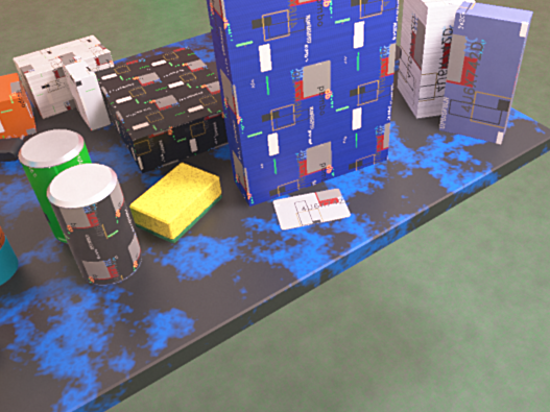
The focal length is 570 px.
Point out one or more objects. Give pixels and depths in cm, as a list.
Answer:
- charger [7,149]: 81.2 cm
- card [311,209]: 70.7 cm
- box [306,68]: 62.3 cm

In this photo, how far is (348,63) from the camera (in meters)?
0.641

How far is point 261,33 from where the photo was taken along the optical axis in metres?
0.576

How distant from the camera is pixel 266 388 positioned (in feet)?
4.888

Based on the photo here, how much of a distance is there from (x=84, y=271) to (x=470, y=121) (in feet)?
1.742

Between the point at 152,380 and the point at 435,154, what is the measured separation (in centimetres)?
45.7

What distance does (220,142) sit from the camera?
2.666ft

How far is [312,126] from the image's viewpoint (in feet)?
2.227

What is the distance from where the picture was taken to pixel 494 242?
5.862 feet

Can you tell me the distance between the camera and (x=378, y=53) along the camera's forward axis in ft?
2.132

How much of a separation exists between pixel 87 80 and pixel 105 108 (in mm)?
53

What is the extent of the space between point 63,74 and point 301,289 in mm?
510

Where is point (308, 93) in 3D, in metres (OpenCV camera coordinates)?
(0.038, -0.129, 0.646)

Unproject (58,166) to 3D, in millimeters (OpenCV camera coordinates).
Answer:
(-223, -42, 616)

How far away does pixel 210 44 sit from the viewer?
3.461 feet
